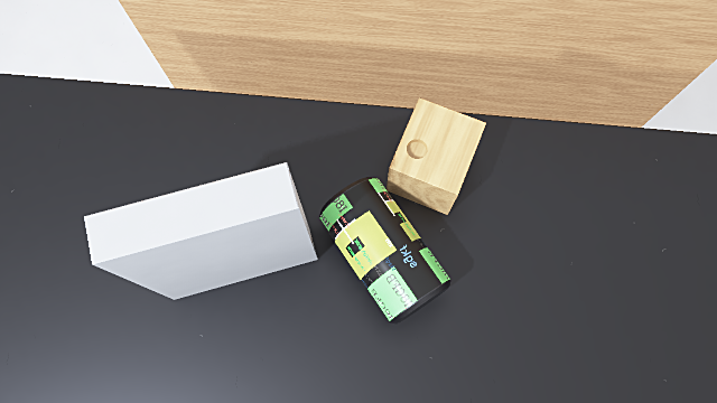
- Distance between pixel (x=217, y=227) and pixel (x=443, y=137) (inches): 9 inches
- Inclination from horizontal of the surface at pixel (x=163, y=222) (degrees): 0 degrees
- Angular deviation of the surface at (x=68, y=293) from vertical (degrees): 90 degrees
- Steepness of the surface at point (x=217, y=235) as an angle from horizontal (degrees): 89 degrees
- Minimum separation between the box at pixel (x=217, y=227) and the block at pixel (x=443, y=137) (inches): 3 inches
